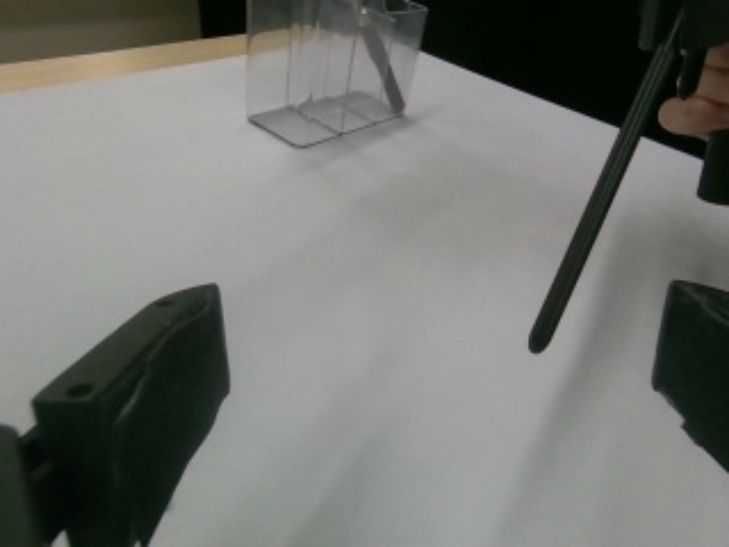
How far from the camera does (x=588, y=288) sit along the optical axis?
280mm

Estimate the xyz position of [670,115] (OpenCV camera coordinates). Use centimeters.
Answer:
(15.6, -8.1, 24.1)

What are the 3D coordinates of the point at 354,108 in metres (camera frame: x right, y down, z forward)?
(-0.007, -0.121, 0.363)

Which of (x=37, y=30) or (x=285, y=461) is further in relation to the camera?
(x=37, y=30)

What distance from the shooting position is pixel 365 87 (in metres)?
0.36

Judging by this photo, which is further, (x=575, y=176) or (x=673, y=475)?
(x=575, y=176)

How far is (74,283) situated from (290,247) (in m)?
0.10

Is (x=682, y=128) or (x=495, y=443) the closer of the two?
(x=495, y=443)

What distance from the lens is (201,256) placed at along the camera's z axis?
0.24 meters

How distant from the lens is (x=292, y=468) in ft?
0.56

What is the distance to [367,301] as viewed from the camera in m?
0.24

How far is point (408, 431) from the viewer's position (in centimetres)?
18.9

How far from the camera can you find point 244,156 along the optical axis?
32.5cm

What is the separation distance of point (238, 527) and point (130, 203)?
181 millimetres

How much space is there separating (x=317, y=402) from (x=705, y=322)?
0.472 feet

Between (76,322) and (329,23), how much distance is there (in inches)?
8.59

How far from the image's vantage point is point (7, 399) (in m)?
0.17
